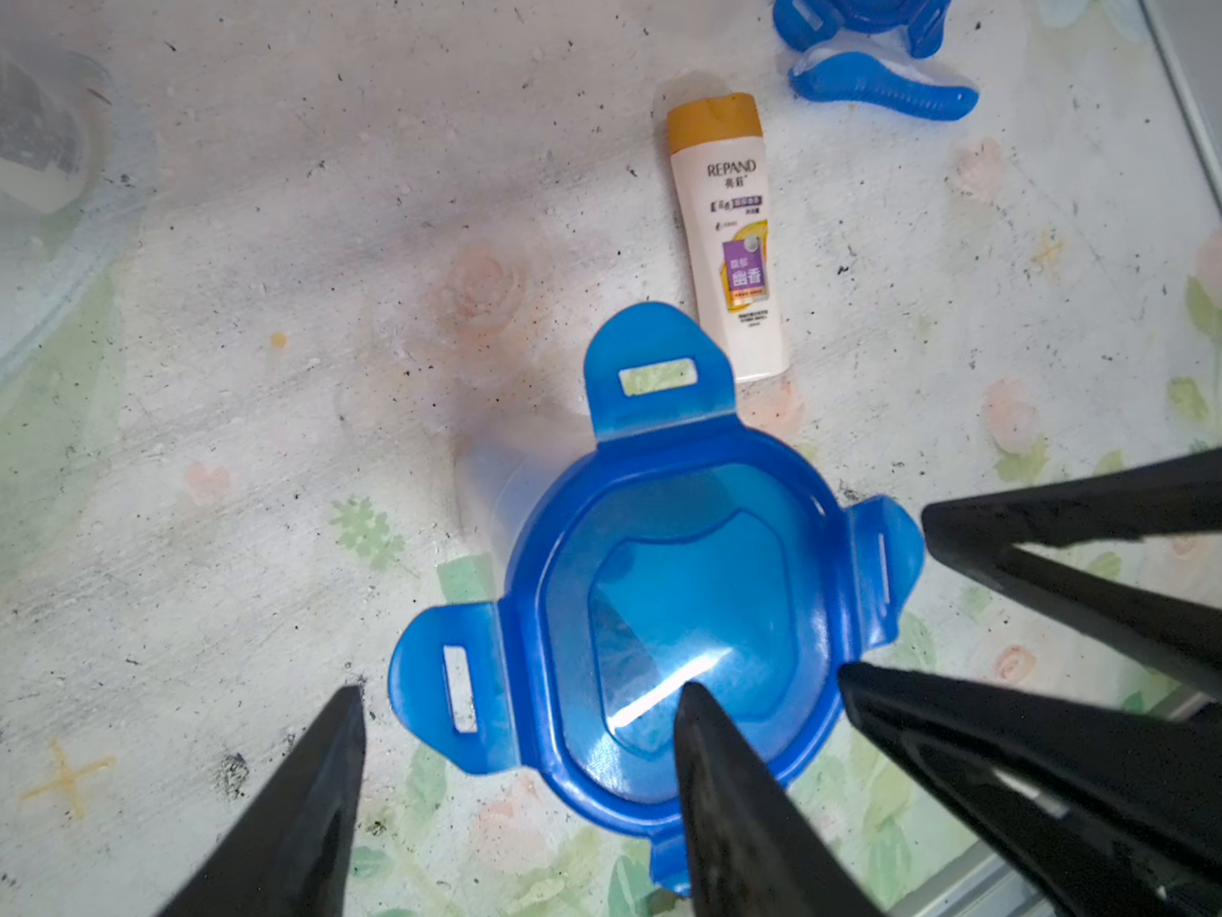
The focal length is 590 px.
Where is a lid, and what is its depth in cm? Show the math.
Location: (670, 608)
Edges: (550, 788), (777, 438)
Apparent size = √((777 − 550)² + (788 − 438)²) = 417 px
Physical size ≈ 8.2 cm
Distance from the camera = focal length × physical size / apparent size = 590 × 8.2 / 417 = 11.6 cm
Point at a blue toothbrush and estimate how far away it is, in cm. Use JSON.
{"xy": [877, 87], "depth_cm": 29.1}
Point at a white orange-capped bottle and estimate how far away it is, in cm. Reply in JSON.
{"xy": [729, 242], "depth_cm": 26.0}
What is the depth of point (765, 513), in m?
0.13
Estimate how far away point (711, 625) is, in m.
0.13
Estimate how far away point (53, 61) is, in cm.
21.9
